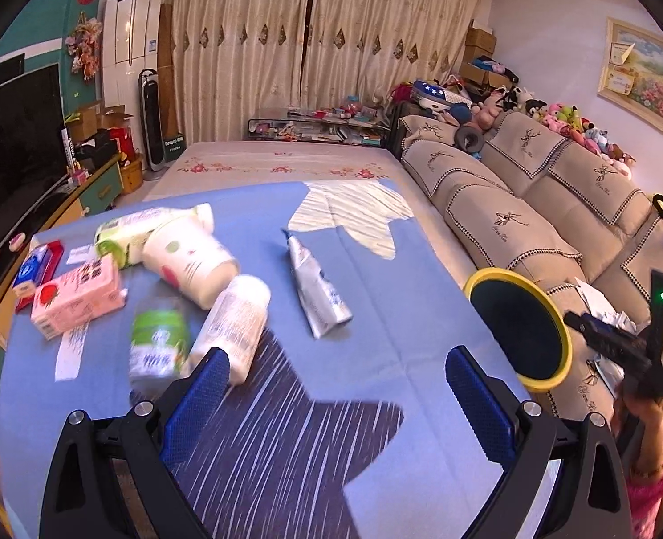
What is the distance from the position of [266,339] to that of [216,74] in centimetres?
278.2

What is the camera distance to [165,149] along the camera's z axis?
200.2cm

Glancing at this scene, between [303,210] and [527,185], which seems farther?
[527,185]

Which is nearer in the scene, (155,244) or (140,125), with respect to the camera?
(155,244)

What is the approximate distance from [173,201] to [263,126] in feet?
7.624

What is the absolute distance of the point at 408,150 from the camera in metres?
1.889

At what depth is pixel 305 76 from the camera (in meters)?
2.249

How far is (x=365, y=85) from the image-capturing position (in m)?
2.340

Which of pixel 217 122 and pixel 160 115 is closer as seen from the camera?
pixel 160 115

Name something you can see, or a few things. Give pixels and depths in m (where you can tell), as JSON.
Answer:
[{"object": "flattened tube", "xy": [317, 291], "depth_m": 0.259}, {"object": "blue star cloth", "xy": [381, 340], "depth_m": 0.254}, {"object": "blue-and-red box", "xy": [36, 268]}, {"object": "paper cup", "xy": [190, 264], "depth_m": 0.220}, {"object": "green-capped jar", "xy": [159, 344], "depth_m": 0.165}, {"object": "green-and-white carton", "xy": [132, 233], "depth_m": 0.246}]

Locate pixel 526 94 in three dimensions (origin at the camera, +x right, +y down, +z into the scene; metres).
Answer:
(1.572, -1.439, 1.446)

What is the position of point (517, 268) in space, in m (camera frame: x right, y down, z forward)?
(0.747, -0.008, 0.918)

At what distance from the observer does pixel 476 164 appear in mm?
1590

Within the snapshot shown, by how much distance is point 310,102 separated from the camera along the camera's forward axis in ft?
8.023

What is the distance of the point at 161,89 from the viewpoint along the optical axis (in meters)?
1.712

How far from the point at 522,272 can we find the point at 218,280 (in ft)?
3.568

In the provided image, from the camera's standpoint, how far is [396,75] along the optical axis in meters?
2.186

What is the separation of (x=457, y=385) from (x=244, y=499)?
0.166m
